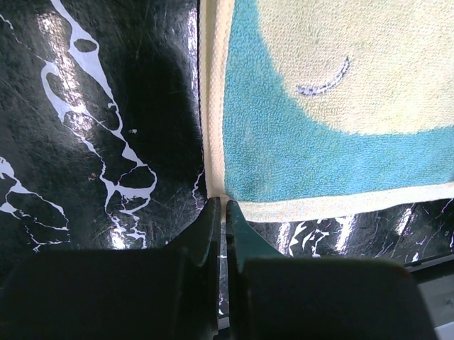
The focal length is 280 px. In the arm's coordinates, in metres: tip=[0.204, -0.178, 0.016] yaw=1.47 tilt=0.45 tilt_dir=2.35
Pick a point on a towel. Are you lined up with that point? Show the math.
Towel: pixel (327, 95)
Where the gripper would land: (221, 202)
Error right in the picture: about 0.051 m
Error up in the picture: about 0.057 m
Picture right, in the arm's axes = (cos(yaw), sin(yaw)) = (cos(1.47), sin(1.47)) = (0.101, 0.995)
Picture up, in the arm's axes = (-sin(yaw), cos(yaw)) = (-0.995, 0.101)
Move = error right * picture right + error up * picture up = 0.051 * (0.101, 0.995) + 0.057 * (-0.995, 0.101) = (-0.052, 0.057) m
New position = tip + move = (0.204, -0.178) + (-0.052, 0.057) = (0.152, -0.121) m
Distance to move = sqrt((-0.052)^2 + 0.057^2) = 0.077 m
Lined up (within 0.02 m)? 0.077 >= 0.02, so no
